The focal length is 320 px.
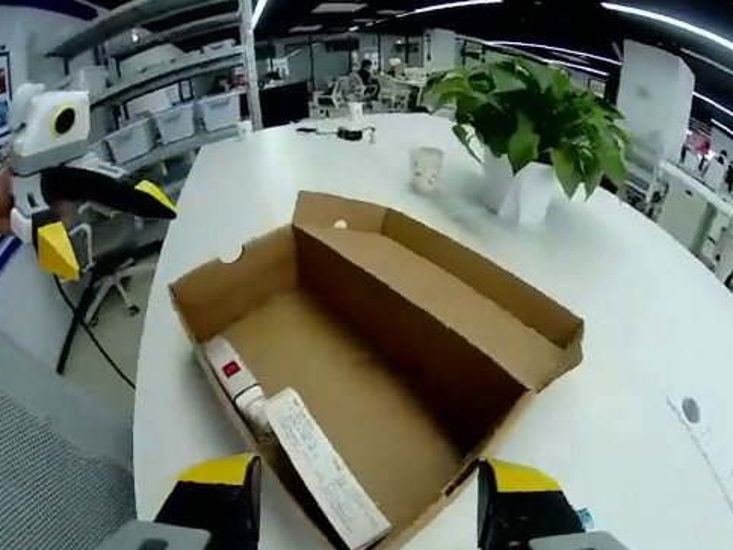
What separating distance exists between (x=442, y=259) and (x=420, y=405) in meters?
0.194

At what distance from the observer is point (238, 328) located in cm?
33.6

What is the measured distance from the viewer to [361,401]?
266mm

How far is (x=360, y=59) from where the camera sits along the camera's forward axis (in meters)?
5.327

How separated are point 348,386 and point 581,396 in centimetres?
24.1

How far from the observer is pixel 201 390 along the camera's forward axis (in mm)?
275

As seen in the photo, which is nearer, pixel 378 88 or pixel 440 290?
pixel 440 290

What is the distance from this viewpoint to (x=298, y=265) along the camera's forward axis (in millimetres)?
370

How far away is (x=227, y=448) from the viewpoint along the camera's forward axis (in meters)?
0.228

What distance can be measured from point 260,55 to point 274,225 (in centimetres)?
618.1

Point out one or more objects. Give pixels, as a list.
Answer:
- grey mesh chair (20, 484)
- box (458, 310)

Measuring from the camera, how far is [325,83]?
18.153ft

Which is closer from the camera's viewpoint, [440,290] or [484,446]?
[484,446]

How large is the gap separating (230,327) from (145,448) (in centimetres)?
16.7

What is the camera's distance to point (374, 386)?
279mm

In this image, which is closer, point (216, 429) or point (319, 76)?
point (216, 429)

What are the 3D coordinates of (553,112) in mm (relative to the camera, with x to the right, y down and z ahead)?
(290, -267, 394)

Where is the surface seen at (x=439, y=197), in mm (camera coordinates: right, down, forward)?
(145, -160, 624)
